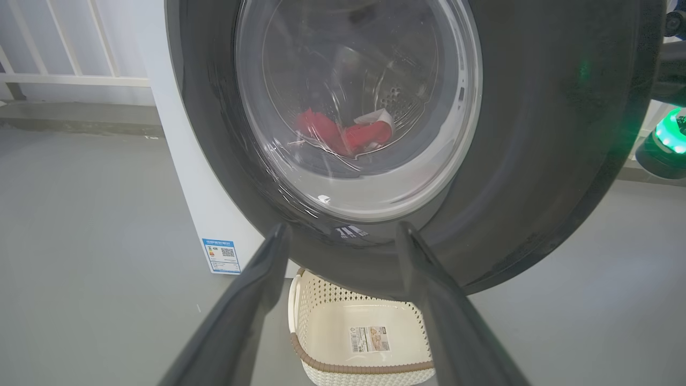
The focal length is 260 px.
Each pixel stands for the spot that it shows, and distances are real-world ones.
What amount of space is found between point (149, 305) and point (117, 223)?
34.1 centimetres

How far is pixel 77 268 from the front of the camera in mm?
655

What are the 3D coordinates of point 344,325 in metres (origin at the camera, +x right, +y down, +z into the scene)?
(0.009, 0.302, 0.570)

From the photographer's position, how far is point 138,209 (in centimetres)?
82.8

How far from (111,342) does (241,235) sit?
0.346 metres

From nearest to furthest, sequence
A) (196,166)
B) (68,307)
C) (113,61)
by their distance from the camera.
1. (196,166)
2. (68,307)
3. (113,61)

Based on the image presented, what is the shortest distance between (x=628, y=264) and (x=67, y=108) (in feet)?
7.373

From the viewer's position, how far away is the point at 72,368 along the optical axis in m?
0.477

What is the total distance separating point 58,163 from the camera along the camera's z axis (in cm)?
100.9

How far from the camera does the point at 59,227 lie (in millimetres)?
755

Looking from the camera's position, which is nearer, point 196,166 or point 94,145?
point 196,166

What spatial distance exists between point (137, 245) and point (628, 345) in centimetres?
124.6

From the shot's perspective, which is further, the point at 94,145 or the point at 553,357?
the point at 94,145

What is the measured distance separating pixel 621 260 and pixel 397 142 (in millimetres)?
854

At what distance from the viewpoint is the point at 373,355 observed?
0.519 m

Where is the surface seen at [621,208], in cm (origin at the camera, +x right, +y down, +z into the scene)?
(109.5, 8.6, 97.5)

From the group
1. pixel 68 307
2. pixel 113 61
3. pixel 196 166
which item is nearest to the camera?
pixel 196 166

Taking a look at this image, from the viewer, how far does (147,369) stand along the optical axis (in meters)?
0.488

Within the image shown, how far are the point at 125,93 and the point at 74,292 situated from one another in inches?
36.69

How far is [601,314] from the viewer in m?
0.614

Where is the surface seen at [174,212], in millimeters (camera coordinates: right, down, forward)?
(-524, 84, 826)

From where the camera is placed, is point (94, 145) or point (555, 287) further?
point (94, 145)

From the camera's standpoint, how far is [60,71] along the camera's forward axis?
1.027 meters
